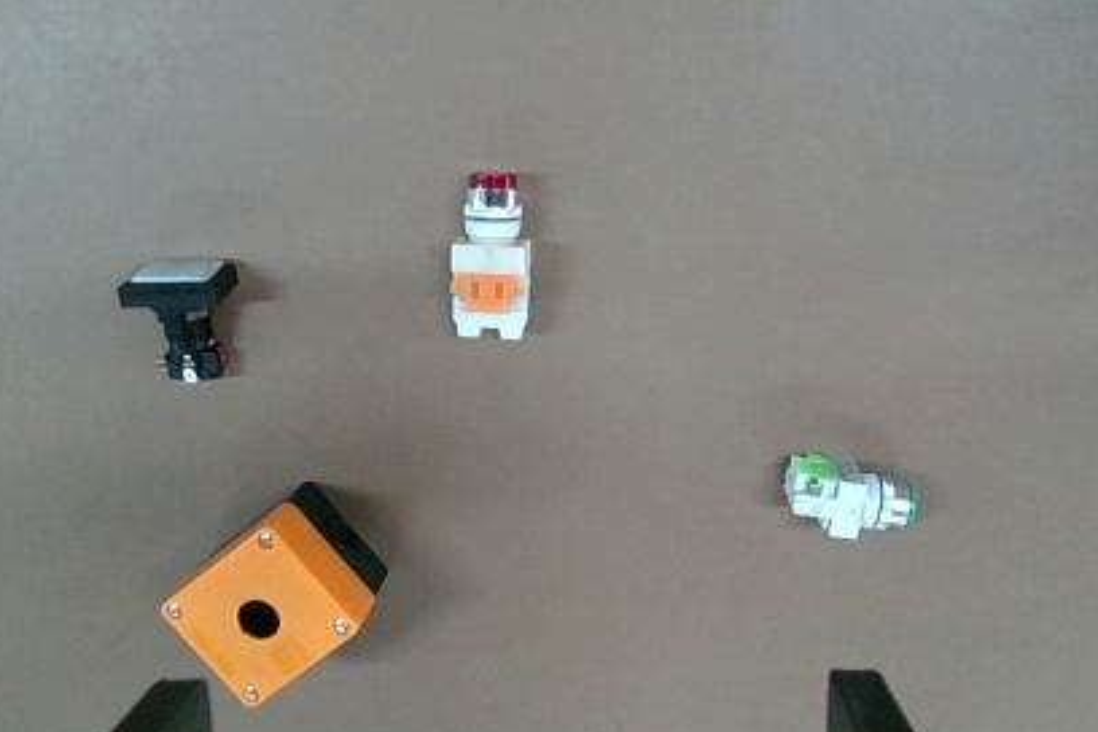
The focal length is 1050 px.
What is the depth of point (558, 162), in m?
0.528
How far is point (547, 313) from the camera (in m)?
0.545
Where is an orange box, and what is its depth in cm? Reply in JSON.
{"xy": [289, 590], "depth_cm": 51.6}
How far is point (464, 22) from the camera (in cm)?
51.5
